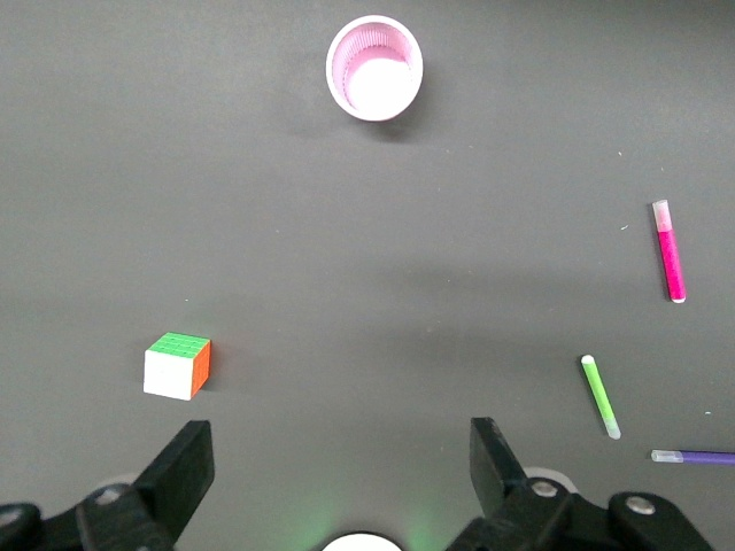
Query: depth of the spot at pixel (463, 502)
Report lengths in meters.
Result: 0.661
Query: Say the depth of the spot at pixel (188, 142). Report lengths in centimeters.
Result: 53.2
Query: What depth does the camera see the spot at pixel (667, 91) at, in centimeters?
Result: 49.0
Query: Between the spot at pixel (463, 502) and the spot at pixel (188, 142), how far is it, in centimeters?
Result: 62.5
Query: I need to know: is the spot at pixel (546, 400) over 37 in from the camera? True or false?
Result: False.
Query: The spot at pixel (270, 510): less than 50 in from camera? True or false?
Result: True.
